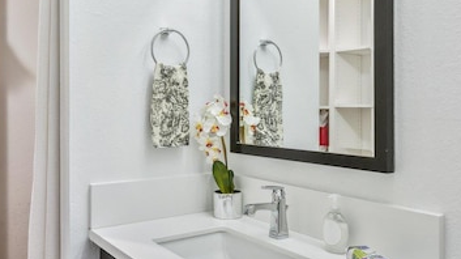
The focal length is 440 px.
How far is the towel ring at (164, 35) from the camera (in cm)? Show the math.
Opposite edges: (149, 46), (190, 46)
Actual size: about 14.9 cm
Size in pixels = 190 - 149 = 41 px
Distance = focal length * actual size / size in pixels = 440 * 14.9 / 41 = 159.9 cm
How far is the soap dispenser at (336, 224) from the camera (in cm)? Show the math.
Opposite edges: (336, 194), (336, 254)
Actual size: about 16.8 cm
Size in pixels = 254 - 194 = 60 px
Distance = focal length * actual size / size in pixels = 440 * 16.8 / 60 = 123.2 cm
